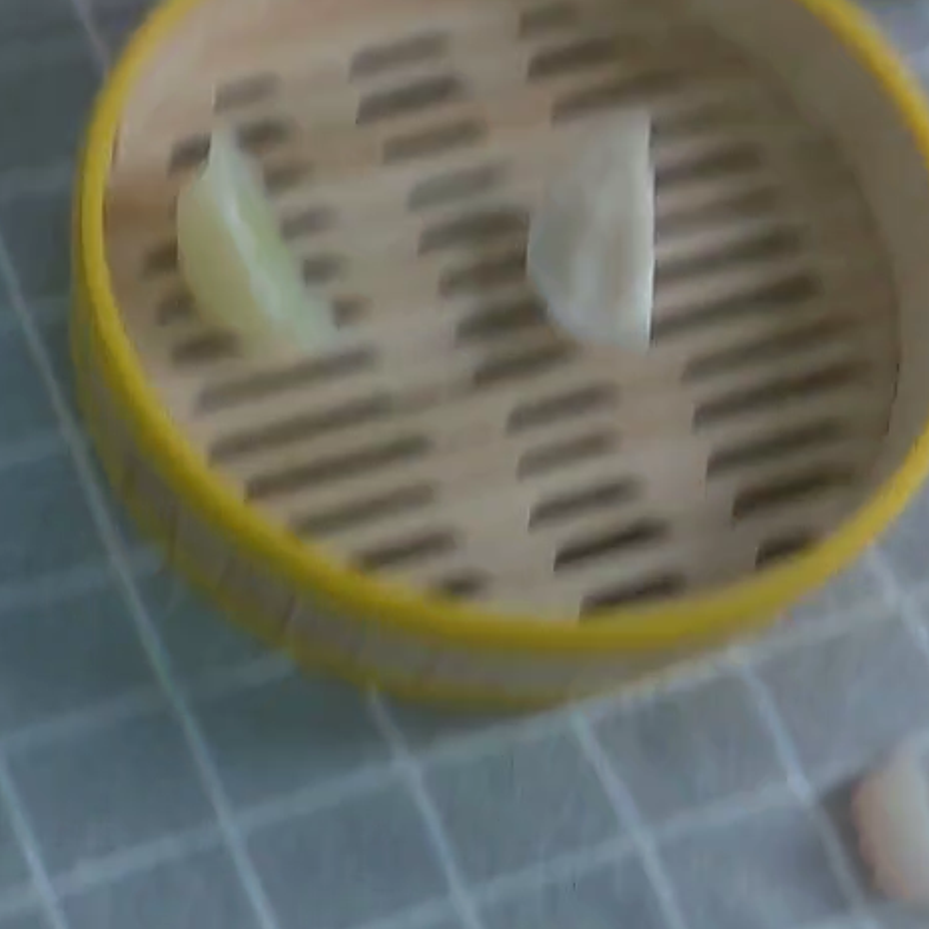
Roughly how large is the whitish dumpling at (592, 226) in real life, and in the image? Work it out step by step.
True size: about 5.1 cm
Endpoints: (592, 136), (592, 344)
Apparent size = 344 - 136 = 208 px
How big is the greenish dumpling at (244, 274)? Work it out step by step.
True size: about 5.0 cm
Endpoints: (191, 172), (285, 353)
Apparent size = sqrt((285 - 191)^2 + (353 - 172)^2) = 204 px
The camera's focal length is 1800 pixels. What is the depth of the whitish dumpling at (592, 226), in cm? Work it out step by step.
Distance = focal length * true size / apparent size = 1800 * 5.1 / 208 = 44.1 cm
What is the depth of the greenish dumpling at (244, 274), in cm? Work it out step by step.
Distance = focal length * true size / apparent size = 1800 * 5.0 / 204 = 44.1 cm
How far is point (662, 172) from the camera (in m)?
0.487
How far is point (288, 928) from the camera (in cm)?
45.0
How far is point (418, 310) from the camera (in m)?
0.471
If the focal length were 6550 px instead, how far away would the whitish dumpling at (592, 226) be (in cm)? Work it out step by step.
Distance = focal length * true size / apparent size = 6550 * 5.1 / 208 = 160.6 cm
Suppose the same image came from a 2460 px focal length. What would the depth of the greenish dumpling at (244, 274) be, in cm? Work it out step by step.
Distance = focal length * true size / apparent size = 2460 * 5.0 / 204 = 60.3 cm
